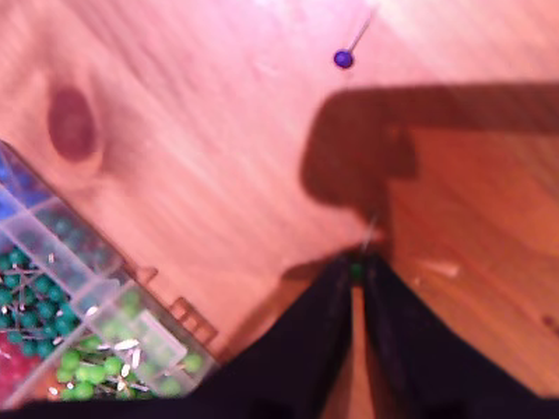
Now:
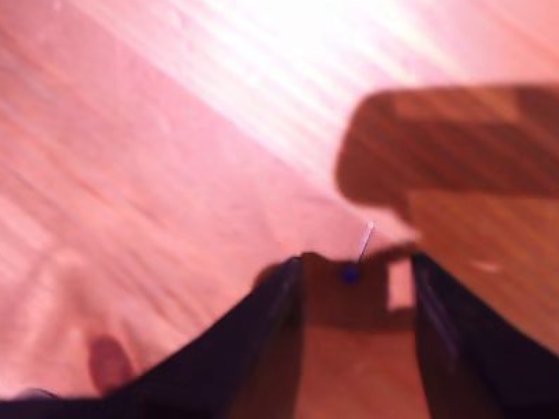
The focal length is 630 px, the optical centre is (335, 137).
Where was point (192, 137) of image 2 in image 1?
out of view
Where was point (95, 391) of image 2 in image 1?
[51, 145]
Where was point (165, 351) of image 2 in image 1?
[133, 113]
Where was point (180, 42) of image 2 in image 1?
out of view
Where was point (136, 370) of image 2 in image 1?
[99, 130]
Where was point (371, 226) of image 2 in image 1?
[373, 10]
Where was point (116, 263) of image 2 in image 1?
[93, 9]
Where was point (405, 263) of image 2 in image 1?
moved
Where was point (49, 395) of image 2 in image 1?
[1, 143]
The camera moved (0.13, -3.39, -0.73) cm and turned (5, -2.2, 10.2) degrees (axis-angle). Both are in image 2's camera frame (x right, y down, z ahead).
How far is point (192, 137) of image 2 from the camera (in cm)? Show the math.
In image 1: out of view, so can't triangulate
Estimated depth ≈ 13.5 cm
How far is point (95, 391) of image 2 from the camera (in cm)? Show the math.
In image 1: (51, 145)
Lens distortion: small
With the camera's turn undone = (51, 145) rotated by (-5, 2.2, -10.2) degrees = (88, 247)
Disparity in y = 247 - 391 = -144 px
Pixels from centre = 247 - 137 = 110 px
Depth = (focal length × move down - pixels from centre × move ahead) / disparity = (630 × (-3.39) - 110 × (-0.73)) / (-144) = (-2135.7 - (-80.3)) / (-144) = -2055.4 / (-144) = 14.3 cm
